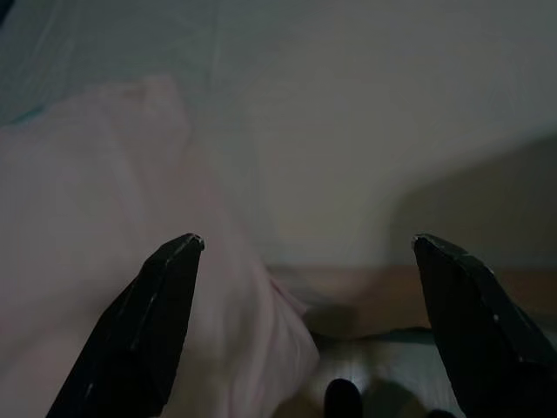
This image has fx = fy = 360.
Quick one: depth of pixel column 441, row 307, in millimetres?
Around 91 millimetres.
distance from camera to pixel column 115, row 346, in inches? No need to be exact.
That's 3 inches.
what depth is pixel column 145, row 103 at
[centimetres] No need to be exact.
It's about 38 centimetres away.
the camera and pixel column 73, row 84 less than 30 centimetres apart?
no
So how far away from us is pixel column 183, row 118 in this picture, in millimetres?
It's 383 millimetres away.
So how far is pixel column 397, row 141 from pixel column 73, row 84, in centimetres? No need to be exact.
I get 41 centimetres.
